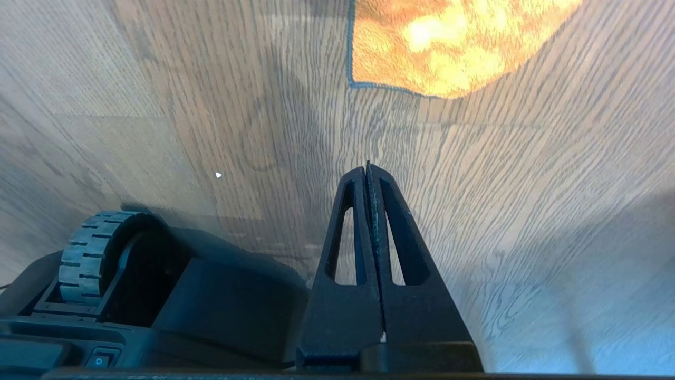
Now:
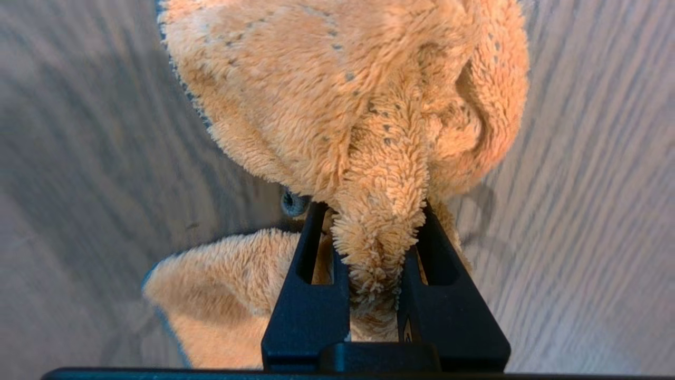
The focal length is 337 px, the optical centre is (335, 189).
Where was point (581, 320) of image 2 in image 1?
[642, 104]
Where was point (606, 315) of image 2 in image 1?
[663, 102]
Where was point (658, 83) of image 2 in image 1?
out of view
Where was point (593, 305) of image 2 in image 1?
[656, 91]
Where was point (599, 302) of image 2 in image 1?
[663, 88]
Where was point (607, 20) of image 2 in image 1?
out of view
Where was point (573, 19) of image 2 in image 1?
out of view
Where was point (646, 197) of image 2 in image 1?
out of view
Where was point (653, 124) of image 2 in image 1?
out of view
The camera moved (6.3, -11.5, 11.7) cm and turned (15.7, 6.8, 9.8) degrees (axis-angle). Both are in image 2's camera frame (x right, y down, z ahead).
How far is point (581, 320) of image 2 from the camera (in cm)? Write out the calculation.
Match in image 1: (642, 104)
Lens distortion: too large to triangulate
Depth by eye ≈ 21.0 cm
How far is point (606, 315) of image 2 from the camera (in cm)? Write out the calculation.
Match in image 1: (663, 102)
Lens distortion: too large to triangulate
Depth by eye ≈ 20.9 cm
